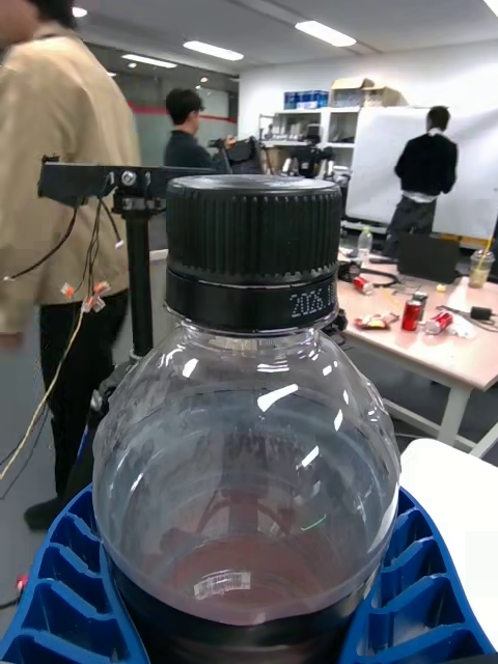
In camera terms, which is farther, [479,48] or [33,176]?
[479,48]

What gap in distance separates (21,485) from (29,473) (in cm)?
6.3

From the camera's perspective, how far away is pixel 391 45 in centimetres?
572.9

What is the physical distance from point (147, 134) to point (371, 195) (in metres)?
3.706

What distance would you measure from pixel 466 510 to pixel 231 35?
6764mm

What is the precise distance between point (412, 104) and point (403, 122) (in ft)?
2.576

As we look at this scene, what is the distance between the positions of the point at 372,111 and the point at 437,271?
4.738 m

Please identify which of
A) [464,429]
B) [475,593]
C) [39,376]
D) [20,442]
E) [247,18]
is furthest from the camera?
[247,18]

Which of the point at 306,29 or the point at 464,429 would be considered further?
the point at 306,29

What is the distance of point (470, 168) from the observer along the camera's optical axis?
16.845 ft

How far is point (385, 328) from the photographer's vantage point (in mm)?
1408

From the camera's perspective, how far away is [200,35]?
18.770 feet

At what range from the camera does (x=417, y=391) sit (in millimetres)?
2487

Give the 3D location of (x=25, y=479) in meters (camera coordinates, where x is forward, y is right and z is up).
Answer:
(1.691, -0.929, -0.611)

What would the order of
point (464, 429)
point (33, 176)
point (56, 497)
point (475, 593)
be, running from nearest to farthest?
point (475, 593) → point (33, 176) → point (56, 497) → point (464, 429)

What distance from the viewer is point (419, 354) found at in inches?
49.27

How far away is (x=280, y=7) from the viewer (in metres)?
4.688

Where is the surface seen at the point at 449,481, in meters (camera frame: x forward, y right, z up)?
(0.629, 0.315, -0.230)

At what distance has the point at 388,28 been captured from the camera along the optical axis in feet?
16.969

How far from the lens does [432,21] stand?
4.887 m

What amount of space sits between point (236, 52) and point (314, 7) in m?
1.955

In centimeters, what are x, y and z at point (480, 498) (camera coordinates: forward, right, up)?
(60.0, 34.8, -24.5)

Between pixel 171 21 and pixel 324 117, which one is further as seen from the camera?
pixel 324 117
